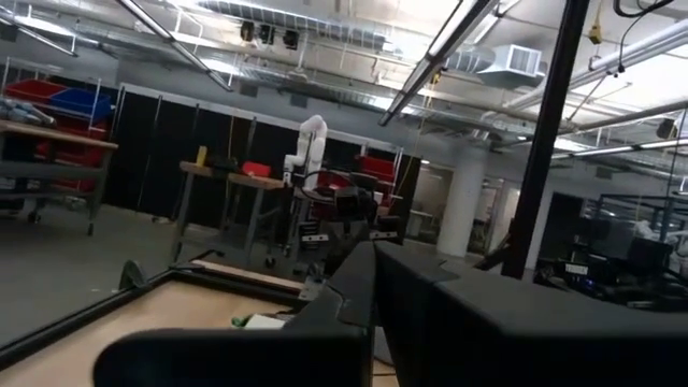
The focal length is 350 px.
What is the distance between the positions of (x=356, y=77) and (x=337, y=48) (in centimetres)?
39.5

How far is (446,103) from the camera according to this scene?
4116 millimetres

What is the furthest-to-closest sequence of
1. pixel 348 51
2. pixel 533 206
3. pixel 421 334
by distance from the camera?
1. pixel 348 51
2. pixel 533 206
3. pixel 421 334

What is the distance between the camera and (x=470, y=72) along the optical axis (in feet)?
9.618

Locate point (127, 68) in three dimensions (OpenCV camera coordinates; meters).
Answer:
(-2.650, -1.547, 4.160)

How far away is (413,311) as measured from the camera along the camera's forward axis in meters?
0.075

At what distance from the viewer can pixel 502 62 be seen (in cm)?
274.7

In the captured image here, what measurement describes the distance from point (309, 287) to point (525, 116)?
3.597 metres

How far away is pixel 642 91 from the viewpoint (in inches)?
123.66

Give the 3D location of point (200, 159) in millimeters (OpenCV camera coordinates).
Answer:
(-1039, -261, 2463)

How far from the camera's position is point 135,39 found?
3754 mm

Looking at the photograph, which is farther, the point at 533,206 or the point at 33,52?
the point at 33,52

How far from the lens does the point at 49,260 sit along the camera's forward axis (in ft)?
7.566

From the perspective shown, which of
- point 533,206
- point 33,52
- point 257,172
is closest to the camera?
point 533,206

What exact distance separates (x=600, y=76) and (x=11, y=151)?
456.8cm

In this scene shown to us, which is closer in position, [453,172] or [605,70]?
[605,70]

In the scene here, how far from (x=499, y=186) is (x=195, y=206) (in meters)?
3.359

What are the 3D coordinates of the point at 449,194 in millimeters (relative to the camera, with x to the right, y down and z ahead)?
(1226, -28, 4144)

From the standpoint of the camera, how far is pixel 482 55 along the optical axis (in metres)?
2.797

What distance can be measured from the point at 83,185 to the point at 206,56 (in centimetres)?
184.5

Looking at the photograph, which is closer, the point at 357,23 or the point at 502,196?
the point at 357,23

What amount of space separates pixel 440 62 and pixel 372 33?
61.9cm

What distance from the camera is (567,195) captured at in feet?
12.829
